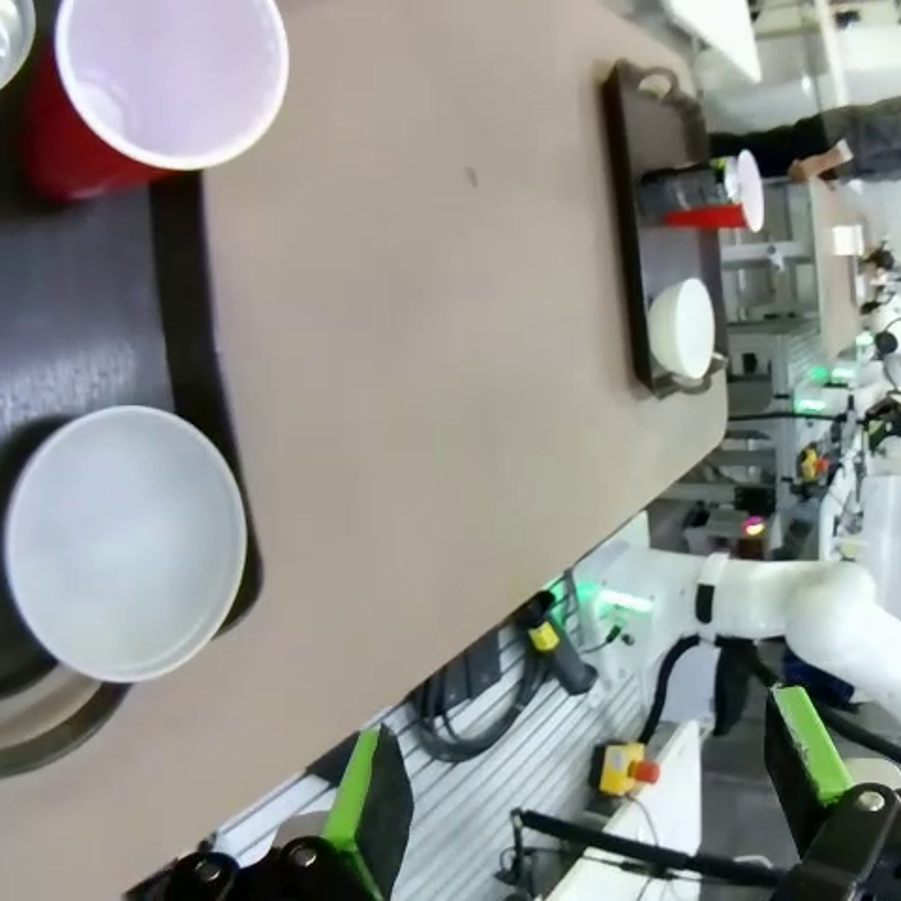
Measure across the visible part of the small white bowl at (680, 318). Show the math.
Physical size ≈ 10.7 cm
Edge pixels: (681, 282), (681, 376)
Size in the image = 376 - 282 = 94 px
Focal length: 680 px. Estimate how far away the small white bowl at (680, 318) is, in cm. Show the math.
Distance = focal length × physical size / size in the image = 680 × 10.7 / 94 = 77.4 cm
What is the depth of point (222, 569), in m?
0.30
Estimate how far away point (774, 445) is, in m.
2.29
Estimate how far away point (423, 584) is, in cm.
48.8
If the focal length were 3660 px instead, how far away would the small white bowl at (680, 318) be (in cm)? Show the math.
Distance = focal length × physical size / size in the image = 3660 × 10.7 / 94 = 416.6 cm
